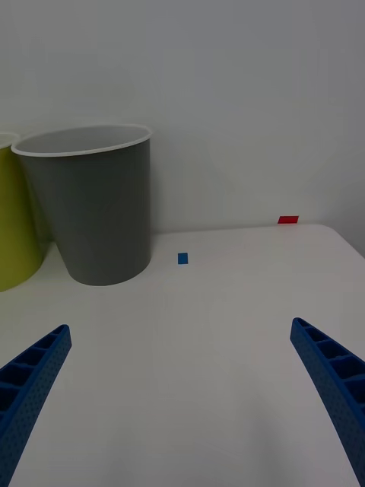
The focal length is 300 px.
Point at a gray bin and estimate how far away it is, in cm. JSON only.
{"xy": [95, 198], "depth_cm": 41.1}
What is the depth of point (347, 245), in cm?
58.3
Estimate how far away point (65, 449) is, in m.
0.29
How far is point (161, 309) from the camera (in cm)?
45.1
